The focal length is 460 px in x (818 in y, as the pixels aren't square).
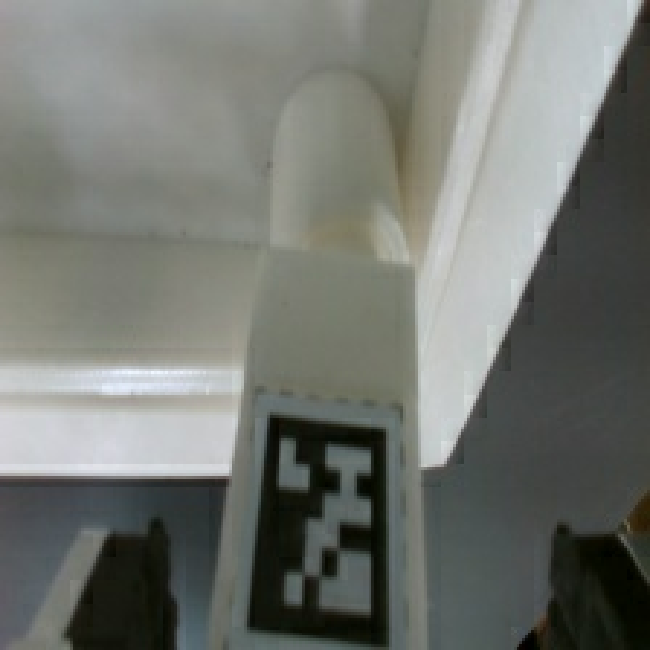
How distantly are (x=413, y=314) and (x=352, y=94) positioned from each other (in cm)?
4.0

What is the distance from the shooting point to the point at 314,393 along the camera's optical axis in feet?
0.265

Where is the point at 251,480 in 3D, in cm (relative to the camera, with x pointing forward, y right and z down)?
(7.4, -1.3, 1.5)

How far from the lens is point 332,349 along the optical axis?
8.4cm

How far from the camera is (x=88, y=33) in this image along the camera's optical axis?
104 mm

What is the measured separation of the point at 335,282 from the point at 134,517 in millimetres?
155

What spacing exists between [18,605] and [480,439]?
234 millimetres

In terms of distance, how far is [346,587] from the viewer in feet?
0.226

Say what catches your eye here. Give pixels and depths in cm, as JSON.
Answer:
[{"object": "leg", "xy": [326, 349], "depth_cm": 8.4}]

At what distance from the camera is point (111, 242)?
129mm

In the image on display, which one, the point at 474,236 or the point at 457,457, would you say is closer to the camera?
the point at 474,236

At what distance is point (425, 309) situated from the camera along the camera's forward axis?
0.116 m

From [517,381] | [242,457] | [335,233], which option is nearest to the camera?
[242,457]

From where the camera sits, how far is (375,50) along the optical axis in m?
0.112

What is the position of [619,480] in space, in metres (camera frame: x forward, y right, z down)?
(0.234, 0.148, 0.046)

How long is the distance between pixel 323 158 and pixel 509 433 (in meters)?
0.137

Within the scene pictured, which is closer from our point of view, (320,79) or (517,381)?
(320,79)

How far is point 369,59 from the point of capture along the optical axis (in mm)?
113
